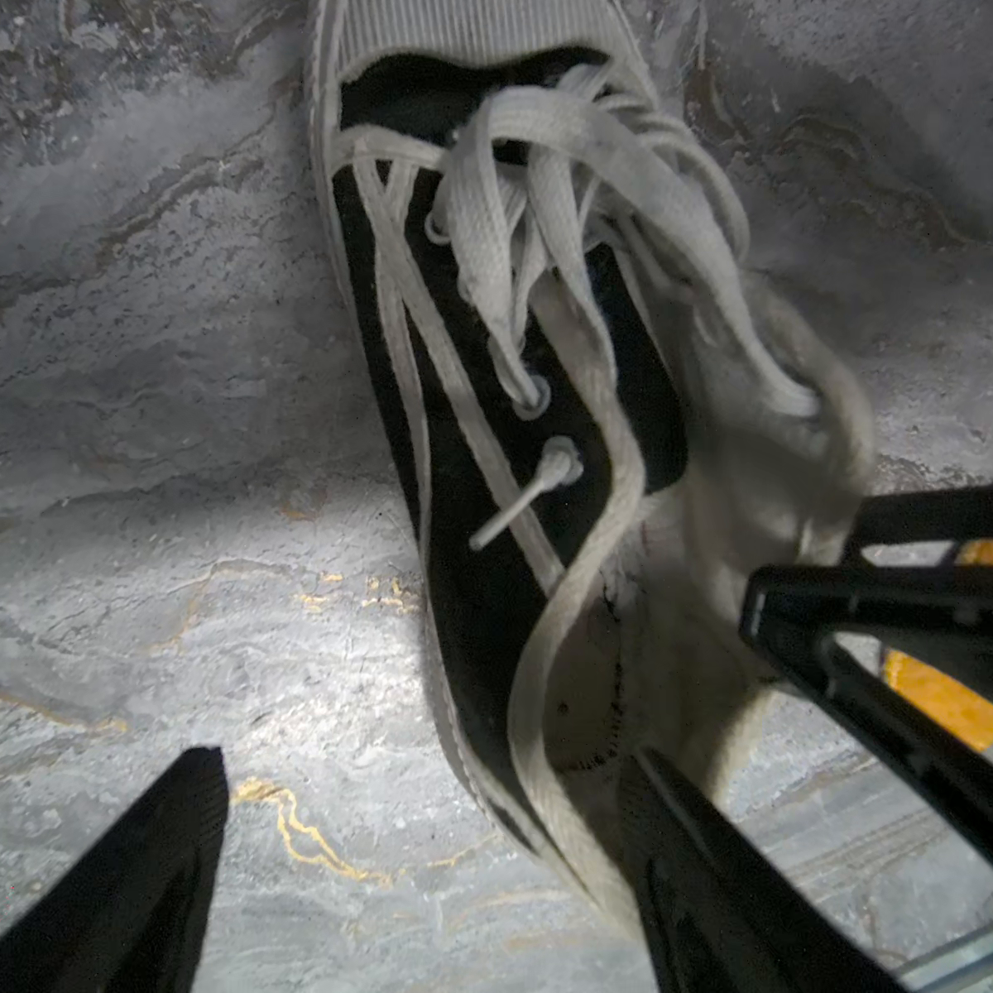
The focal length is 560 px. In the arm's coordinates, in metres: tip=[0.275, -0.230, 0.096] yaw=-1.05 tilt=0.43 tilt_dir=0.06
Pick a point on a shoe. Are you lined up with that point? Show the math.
Shoe: pixel (562, 204)
Spot straight below the gripper: (372, 616)
Error right in the image ≈ 0.040 m
Error up in the image ≈ 0.105 m
Image right, in the arm's axes = (cos(yaw), sin(yaw)) = (cos(-1.05), sin(-1.05)) = (0.498, -0.867)
Image up, in the arm's axes = (-sin(yaw), cos(yaw)) = (0.867, 0.498)
Move = error right · image right + error up · image up = 0.040 · (0.498, -0.867) + 0.105 · (0.867, 0.498) = (0.111, 0.018) m
New position = tip + move = (0.275, -0.230) + (0.111, 0.018) = (0.386, -0.212) m
Distance to move = √(0.111² + 0.018²) = 0.112 m
Lined up (within 0.02 m)? 0.112 ≥ 0.02, so no
